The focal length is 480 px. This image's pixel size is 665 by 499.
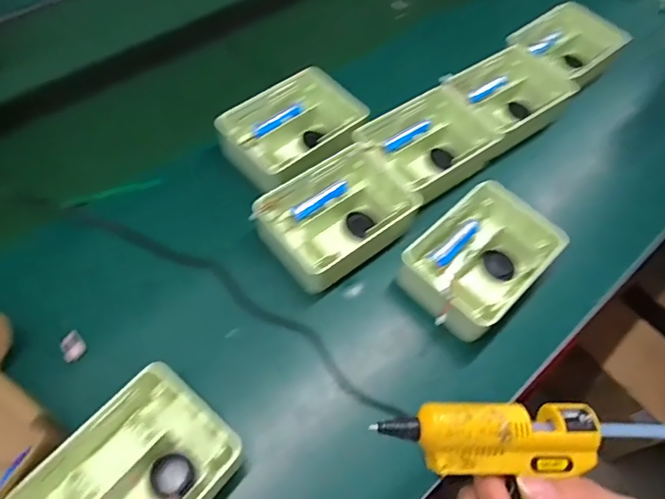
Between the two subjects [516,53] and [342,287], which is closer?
[342,287]

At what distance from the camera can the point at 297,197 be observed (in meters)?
0.510

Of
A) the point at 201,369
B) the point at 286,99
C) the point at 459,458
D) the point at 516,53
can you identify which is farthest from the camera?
the point at 516,53

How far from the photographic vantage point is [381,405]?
1.428ft

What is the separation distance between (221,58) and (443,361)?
463 millimetres

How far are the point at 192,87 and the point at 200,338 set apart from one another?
0.344 metres

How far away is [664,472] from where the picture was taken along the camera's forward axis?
3.119 ft

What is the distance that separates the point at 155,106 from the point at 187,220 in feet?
0.614

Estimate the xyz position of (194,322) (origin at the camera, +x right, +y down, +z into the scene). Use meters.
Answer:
(-0.133, 0.070, 0.463)

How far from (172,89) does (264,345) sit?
36.4cm

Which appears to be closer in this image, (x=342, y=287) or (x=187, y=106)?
(x=342, y=287)

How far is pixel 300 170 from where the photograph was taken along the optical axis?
0.514 meters

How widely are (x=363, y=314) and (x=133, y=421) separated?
0.227m

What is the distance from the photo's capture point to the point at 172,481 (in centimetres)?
38.7

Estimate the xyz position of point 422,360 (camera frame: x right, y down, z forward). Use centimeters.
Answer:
(8.9, 11.0, 47.9)

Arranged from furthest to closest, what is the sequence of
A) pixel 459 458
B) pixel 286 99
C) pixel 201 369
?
pixel 286 99, pixel 201 369, pixel 459 458

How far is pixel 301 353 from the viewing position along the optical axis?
454 millimetres

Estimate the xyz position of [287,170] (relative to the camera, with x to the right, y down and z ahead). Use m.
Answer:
(-0.048, -0.083, 0.509)

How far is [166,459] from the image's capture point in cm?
39.3

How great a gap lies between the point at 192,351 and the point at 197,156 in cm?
28.0

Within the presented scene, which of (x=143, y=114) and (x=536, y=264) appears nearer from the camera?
(x=536, y=264)

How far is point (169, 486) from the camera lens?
0.384m

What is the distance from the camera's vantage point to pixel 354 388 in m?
0.442
